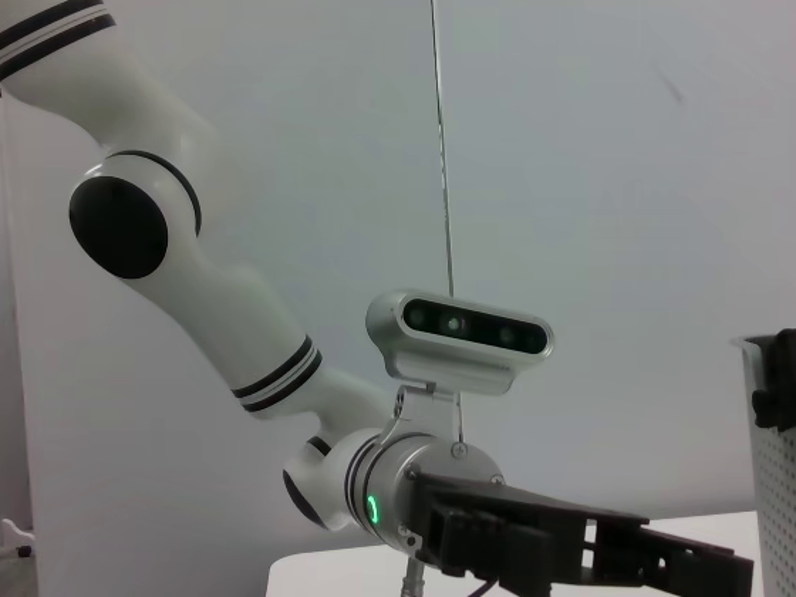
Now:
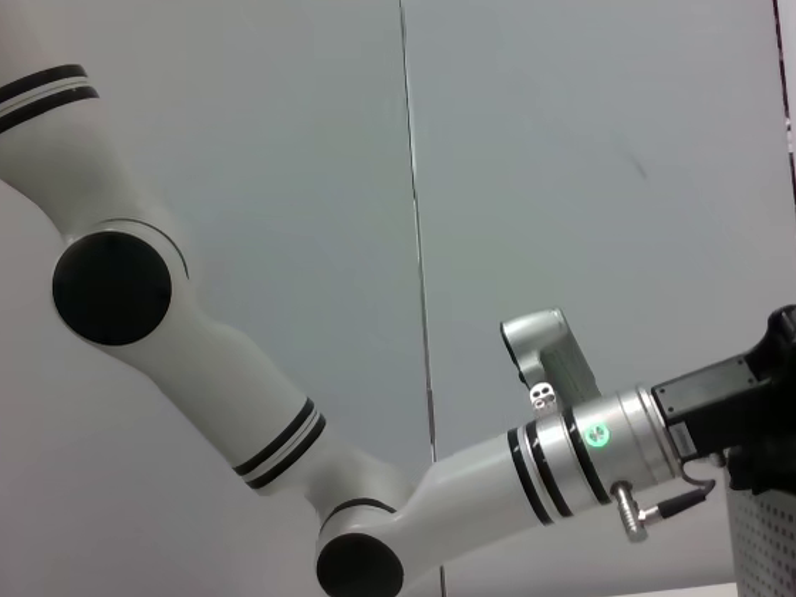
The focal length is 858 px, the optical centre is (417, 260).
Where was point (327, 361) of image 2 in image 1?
[351, 288]
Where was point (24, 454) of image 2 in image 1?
[55, 375]
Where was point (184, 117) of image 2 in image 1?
[203, 38]
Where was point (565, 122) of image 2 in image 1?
[596, 43]
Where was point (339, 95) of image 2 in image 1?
[361, 15]
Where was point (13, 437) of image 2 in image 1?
[44, 359]
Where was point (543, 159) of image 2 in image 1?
[573, 82]
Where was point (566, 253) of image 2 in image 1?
[594, 180]
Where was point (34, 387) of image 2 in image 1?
[63, 311]
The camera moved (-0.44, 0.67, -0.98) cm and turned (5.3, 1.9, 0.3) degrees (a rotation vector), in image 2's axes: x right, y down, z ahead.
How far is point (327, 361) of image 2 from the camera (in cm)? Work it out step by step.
In image 1: (351, 288)
Lens distortion: small
Without the rotation = (351, 288) rotated by (-5.3, -1.9, -0.3) degrees = (322, 369)
Disparity in y = 369 − 361 = 8 px, too small to triangulate
Depth ≈ 80.0 cm
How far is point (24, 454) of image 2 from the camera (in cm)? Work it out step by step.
In image 1: (55, 375)
Lens distortion: small
Without the rotation = (55, 375) rotated by (-5.3, -1.9, -0.3) degrees = (15, 461)
Disparity in x = 15 − 24 = -9 px, too small to triangulate
Depth ≈ 77.6 cm
